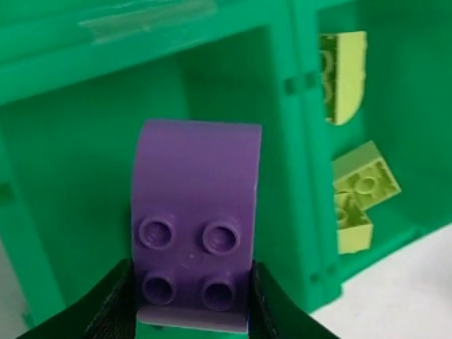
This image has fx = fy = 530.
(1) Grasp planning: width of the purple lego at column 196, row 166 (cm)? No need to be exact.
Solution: 3 cm wide.
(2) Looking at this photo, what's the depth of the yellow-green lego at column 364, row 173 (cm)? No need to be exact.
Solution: Around 31 cm.
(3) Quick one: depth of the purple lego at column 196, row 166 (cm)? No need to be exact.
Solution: 13 cm from the camera.
